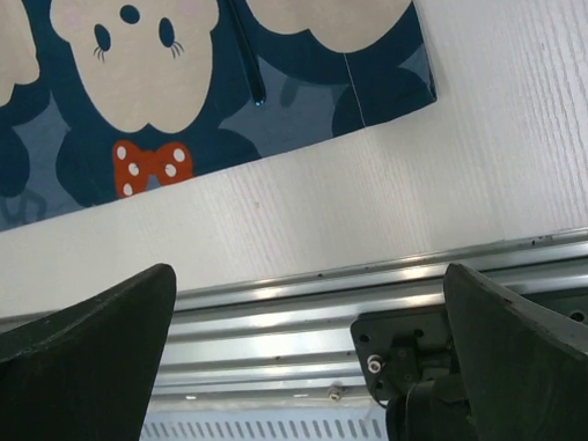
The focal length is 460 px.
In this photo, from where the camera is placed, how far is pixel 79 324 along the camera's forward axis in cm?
9.5

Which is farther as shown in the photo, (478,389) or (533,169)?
(533,169)

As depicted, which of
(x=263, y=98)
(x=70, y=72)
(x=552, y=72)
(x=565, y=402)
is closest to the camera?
(x=565, y=402)

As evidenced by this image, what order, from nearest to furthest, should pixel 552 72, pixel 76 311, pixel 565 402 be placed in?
pixel 565 402 → pixel 76 311 → pixel 552 72

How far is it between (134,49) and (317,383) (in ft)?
0.95

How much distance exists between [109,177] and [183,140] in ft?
0.27

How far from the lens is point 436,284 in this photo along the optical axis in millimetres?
308

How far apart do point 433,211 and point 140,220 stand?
23.4 cm

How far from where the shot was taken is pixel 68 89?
0.36 metres

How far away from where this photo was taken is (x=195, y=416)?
0.43 meters

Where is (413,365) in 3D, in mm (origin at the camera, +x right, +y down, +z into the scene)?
(87, 104, 325)

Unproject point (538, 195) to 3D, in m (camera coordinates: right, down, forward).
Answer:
(0.147, -0.015, 0.264)

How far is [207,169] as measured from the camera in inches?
13.29

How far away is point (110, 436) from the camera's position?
107mm

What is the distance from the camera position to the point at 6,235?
0.45 meters

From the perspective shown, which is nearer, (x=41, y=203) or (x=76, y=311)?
(x=76, y=311)

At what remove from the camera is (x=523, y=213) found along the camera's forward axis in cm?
27.0

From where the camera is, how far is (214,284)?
1.236ft

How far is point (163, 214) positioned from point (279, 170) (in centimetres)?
11.1

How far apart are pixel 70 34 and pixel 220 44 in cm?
12.6

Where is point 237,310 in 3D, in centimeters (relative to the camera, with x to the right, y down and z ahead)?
(-4.6, 7.4, 37.9)

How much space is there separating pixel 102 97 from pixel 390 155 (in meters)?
0.22
